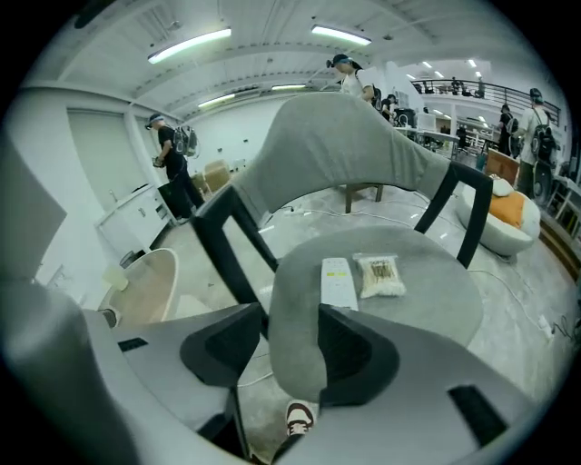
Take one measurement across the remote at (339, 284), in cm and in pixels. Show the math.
Actual size ~ 5.5 cm
Endpoints: (320, 284), (353, 284)
Size in pixels = 353 - 320 = 33 px
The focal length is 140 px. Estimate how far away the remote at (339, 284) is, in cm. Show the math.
Depth = focal length * actual size / size in pixels = 140 * 5.5 / 33 = 23.3 cm
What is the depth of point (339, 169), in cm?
35.5
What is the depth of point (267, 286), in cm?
78.9
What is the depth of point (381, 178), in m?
0.332
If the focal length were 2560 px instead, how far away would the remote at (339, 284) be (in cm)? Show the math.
Depth = focal length * actual size / size in pixels = 2560 * 5.5 / 33 = 426.7 cm
